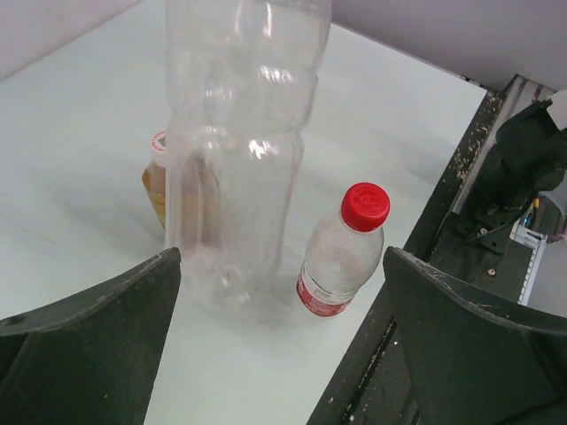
Question: In a y-up frame laid over the photo, is the y component of the offset vector from the red cap at pixel (365, 208) toward the white cap at pixel (158, 142) negative or positive?
A: positive B: negative
Answer: A

Question: Which side of the white cap at pixel (158, 142) would you tap to send it away from the middle of the picture, right or left?
A: right B: left
Answer: A

Question: For a viewer looking at a mirror reflection of this photo, which item sits on the right-hand side, the white cap at pixel (158, 142) or the red cap at pixel (365, 208)?
A: the white cap B: the red cap
Answer: A

